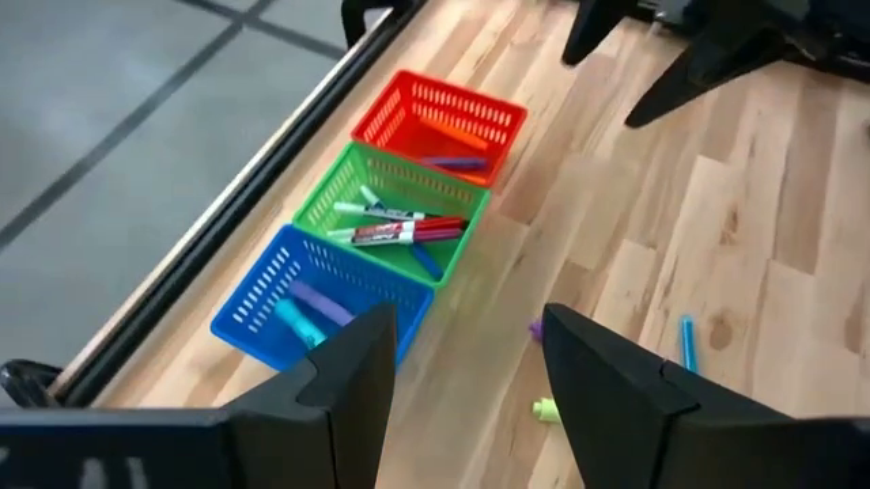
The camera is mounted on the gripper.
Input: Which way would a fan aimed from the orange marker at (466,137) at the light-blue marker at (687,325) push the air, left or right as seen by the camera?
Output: Right.
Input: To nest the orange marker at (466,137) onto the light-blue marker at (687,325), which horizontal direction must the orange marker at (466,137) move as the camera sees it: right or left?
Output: Right.
